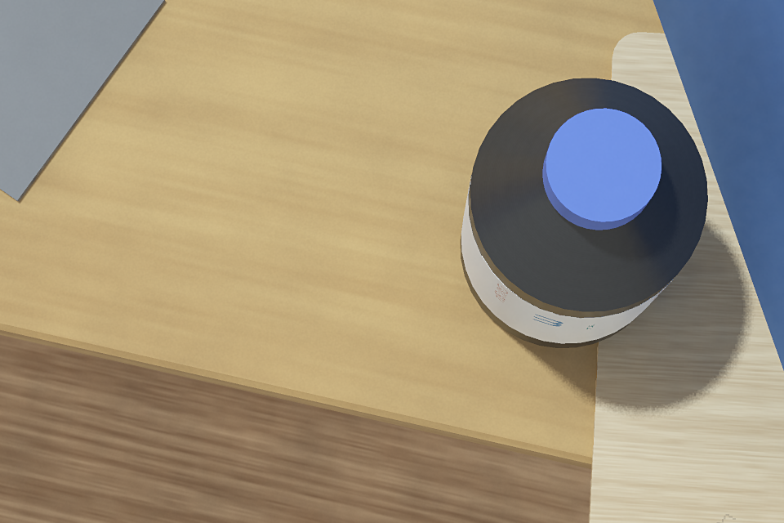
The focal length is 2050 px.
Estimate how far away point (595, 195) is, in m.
0.531
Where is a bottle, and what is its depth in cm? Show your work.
Position in the image: (581, 211)
Opposite edges: (490, 129), (660, 291)
Apparent size = sqrt((660 - 490)^2 + (291 - 129)^2) = 235 px
True size ≈ 6.5 cm
Depth = focal length * true size / apparent size = 2050 * 6.5 / 235 = 56.7 cm
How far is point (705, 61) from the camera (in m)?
0.632
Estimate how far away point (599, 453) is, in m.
0.657
